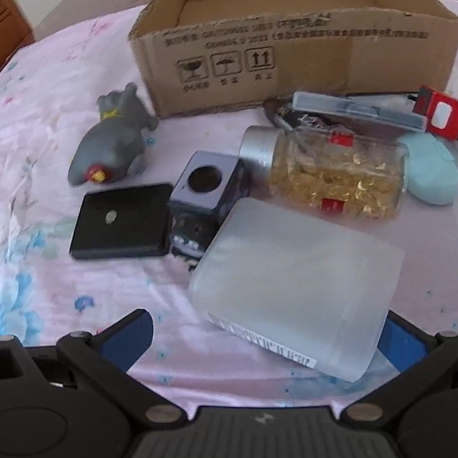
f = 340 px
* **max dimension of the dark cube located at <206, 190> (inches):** 2.1
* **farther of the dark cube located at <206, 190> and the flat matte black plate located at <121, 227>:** flat matte black plate
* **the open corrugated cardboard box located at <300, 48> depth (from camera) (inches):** 8.5
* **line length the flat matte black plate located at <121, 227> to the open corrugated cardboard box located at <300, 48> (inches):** 6.7
